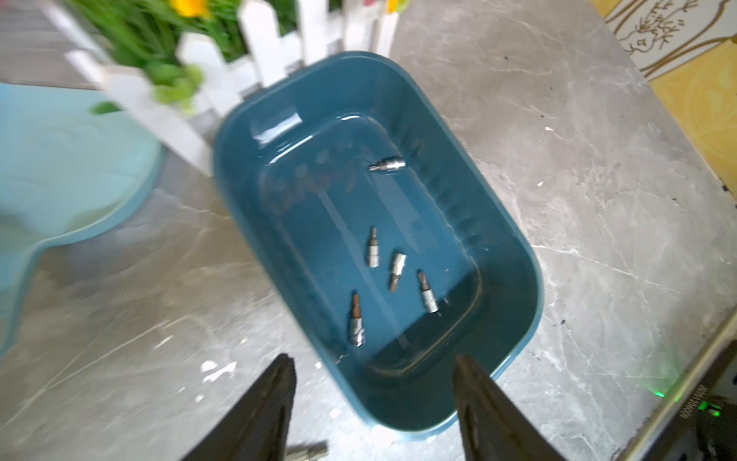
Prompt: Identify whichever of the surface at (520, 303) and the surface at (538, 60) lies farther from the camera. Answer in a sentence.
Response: The surface at (538, 60) is deeper.

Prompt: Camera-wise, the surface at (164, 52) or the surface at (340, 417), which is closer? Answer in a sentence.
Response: The closer one is the surface at (164, 52).

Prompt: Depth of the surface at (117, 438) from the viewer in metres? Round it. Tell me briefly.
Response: Estimated at 0.19 m.

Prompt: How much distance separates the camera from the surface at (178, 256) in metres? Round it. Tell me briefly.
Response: Roughly 0.22 m from the viewpoint.

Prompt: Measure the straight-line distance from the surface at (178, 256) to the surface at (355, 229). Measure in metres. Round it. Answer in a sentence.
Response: It comes to 0.15 m.

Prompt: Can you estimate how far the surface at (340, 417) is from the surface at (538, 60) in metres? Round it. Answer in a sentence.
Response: It comes to 0.43 m.

